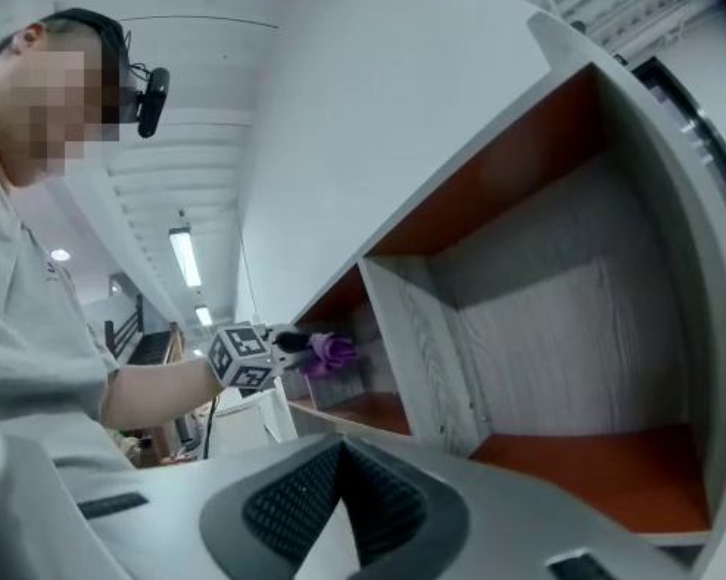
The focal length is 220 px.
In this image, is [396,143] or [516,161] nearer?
[516,161]

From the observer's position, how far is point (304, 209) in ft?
2.225

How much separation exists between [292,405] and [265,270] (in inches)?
31.87

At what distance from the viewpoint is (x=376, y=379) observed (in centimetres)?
45.7

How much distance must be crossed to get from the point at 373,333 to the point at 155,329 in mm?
4933

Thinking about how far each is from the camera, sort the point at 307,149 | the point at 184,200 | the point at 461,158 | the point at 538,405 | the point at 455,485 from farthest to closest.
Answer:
the point at 184,200
the point at 307,149
the point at 538,405
the point at 461,158
the point at 455,485

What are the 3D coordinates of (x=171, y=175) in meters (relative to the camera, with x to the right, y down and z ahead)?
(-1.416, -0.916, 1.274)

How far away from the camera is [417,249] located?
270mm

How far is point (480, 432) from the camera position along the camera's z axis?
0.778ft

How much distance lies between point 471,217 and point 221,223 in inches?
94.53

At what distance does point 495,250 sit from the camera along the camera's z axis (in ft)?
0.805

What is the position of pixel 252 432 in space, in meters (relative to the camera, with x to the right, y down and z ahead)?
(-0.664, 0.849, 1.080)

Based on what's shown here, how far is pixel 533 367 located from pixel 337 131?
1.940 ft

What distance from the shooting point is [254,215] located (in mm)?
1260

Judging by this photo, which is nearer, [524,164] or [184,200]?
[524,164]

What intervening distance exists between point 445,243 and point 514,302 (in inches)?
4.31

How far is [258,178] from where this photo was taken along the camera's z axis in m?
1.107

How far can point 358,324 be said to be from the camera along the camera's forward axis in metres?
0.490

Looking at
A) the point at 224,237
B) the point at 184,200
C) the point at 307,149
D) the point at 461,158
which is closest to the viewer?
the point at 461,158

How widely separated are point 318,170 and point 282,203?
33.2cm

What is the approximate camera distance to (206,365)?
30.1 centimetres

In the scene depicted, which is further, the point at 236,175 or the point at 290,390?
the point at 236,175

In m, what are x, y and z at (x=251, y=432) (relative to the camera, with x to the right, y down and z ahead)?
(-0.671, 0.846, 1.074)
